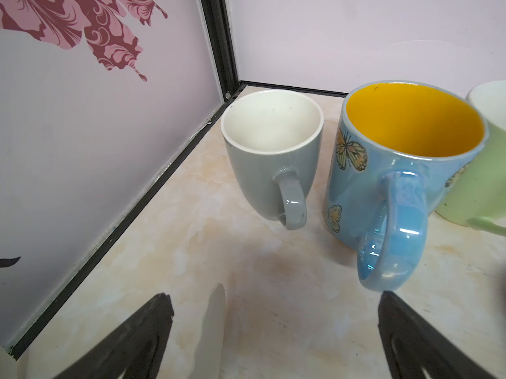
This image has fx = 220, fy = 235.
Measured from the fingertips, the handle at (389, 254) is 64 mm away.
